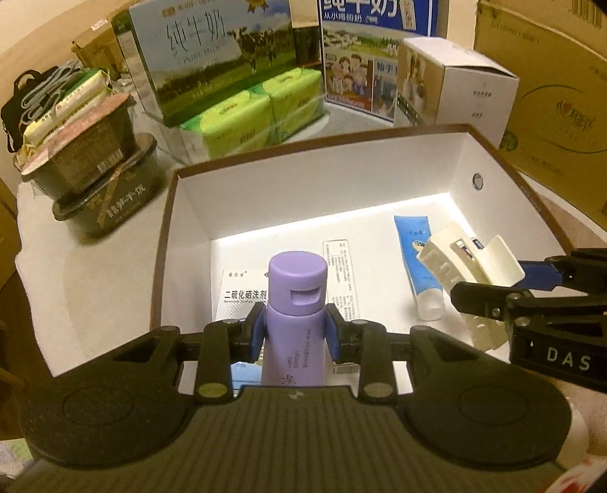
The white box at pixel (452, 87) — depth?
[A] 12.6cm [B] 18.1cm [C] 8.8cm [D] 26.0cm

[D] 26.0cm

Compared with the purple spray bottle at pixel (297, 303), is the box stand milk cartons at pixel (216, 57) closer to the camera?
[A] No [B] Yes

[A] No

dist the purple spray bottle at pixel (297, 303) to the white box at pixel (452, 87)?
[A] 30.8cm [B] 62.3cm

[A] 30.8cm

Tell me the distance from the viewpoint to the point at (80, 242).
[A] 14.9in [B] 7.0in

[A] 14.9in

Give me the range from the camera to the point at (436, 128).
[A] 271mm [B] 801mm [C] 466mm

[A] 271mm

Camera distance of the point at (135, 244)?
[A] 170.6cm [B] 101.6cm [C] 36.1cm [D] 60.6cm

[C] 36.1cm

